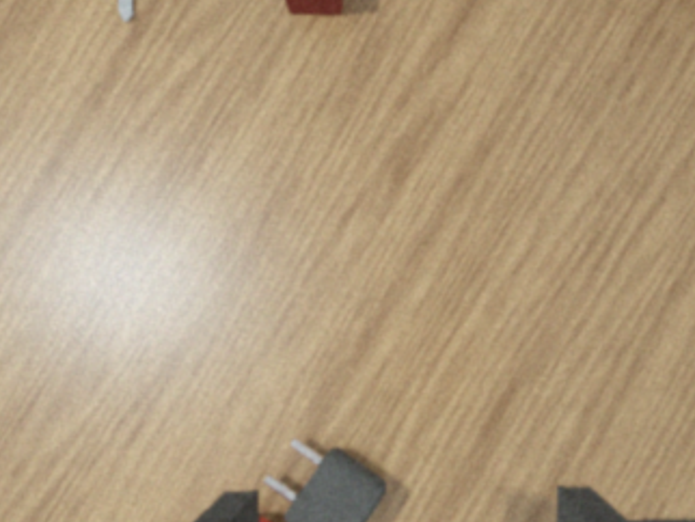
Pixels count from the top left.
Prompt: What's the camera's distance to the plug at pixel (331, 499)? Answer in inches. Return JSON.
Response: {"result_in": 8.7}

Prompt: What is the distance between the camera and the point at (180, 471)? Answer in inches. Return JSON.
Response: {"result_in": 9.7}

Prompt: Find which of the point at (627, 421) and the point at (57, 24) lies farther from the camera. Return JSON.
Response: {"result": "point at (57, 24)"}

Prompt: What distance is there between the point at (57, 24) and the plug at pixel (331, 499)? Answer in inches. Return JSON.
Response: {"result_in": 9.6}

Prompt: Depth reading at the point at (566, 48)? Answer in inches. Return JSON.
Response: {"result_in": 10.2}

